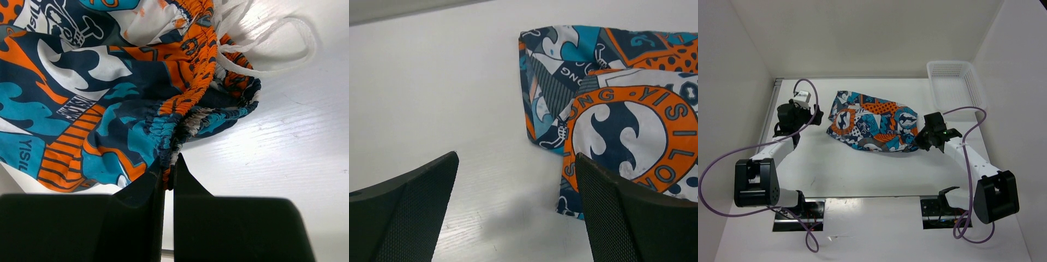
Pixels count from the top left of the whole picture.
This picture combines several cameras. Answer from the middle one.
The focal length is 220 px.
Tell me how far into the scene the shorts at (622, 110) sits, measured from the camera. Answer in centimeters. 24.6 cm
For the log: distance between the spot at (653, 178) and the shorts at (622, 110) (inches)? 3.3 in
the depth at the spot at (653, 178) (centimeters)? 23.8 cm
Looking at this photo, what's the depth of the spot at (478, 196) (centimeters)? 27.3 cm
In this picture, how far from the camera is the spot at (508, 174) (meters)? 0.284 m
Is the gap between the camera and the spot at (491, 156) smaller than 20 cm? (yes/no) no
